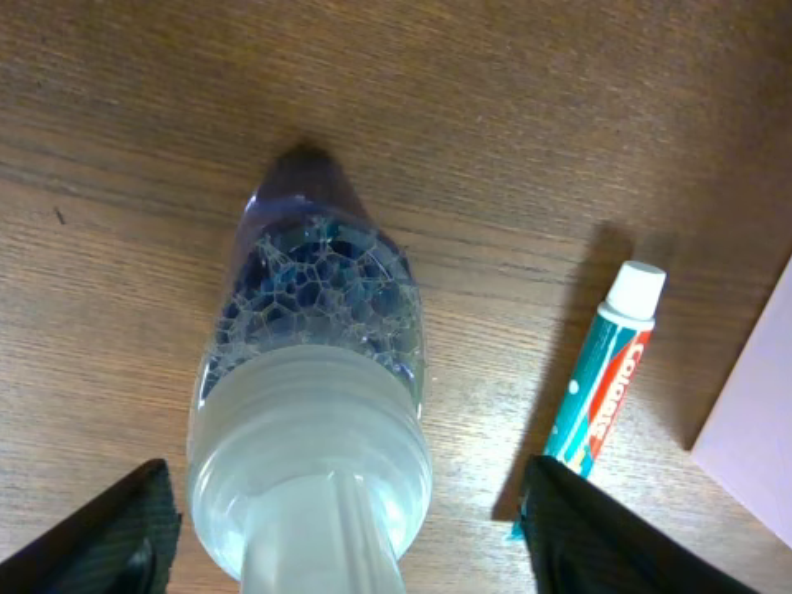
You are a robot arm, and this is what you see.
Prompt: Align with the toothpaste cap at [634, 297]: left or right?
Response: From what I can see, right.

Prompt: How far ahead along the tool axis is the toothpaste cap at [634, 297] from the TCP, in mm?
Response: 117 mm forward.

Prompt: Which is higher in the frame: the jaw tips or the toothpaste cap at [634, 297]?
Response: In the frame, the toothpaste cap at [634, 297] appears higher than the jaw tips.

